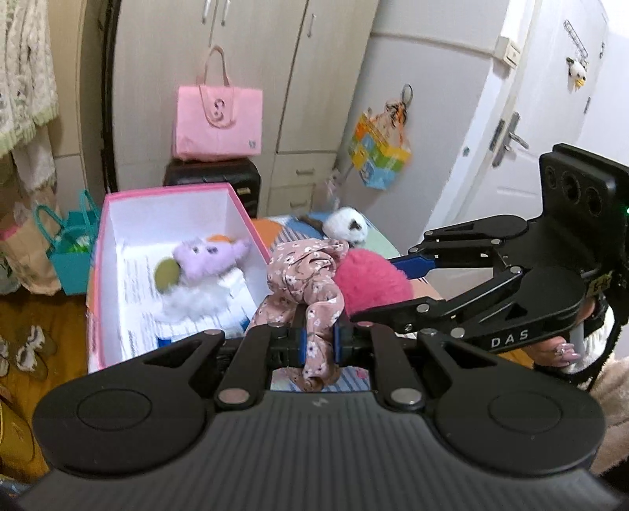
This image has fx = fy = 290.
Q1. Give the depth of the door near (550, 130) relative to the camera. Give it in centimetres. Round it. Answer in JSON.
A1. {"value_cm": 91}

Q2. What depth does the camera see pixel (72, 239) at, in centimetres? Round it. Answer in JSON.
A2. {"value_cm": 81}

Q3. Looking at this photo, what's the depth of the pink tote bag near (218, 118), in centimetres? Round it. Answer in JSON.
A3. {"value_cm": 93}

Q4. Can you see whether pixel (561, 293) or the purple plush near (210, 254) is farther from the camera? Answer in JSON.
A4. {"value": "purple plush near (210, 254)"}

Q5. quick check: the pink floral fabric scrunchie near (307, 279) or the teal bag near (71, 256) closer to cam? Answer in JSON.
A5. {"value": "pink floral fabric scrunchie"}

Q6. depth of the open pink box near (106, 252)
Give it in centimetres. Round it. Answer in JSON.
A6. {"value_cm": 31}

